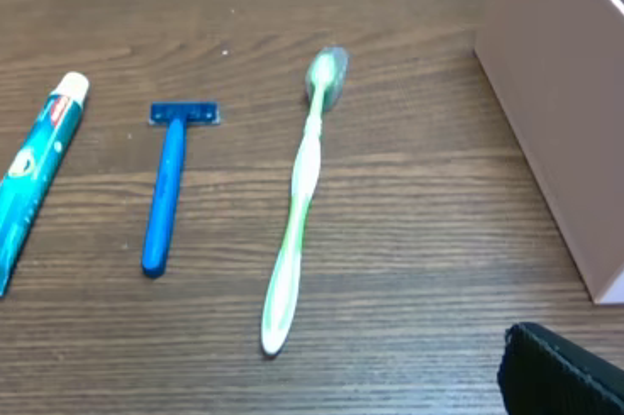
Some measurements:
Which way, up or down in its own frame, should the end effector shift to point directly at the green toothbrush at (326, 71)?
down
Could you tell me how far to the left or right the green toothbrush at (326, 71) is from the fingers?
right: 2.1in
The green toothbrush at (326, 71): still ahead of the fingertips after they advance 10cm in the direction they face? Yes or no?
yes
